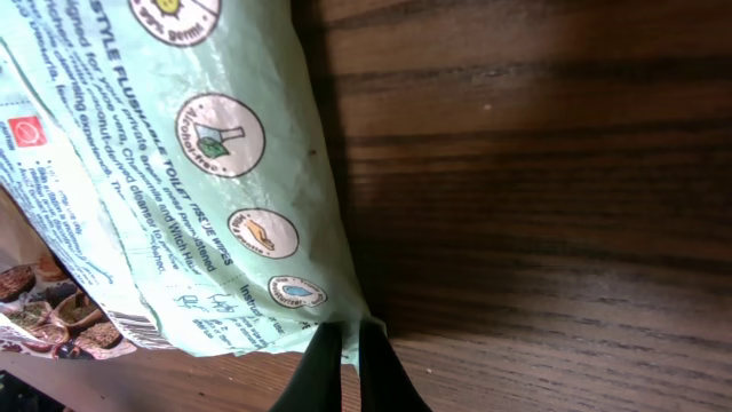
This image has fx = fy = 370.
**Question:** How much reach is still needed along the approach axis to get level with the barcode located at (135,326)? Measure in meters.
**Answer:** 0.035 meters

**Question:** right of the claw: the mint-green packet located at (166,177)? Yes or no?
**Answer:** no

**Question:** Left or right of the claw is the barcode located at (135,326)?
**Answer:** left

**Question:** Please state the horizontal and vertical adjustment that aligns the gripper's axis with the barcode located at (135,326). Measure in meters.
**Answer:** left 0.086 meters; down 0.029 meters

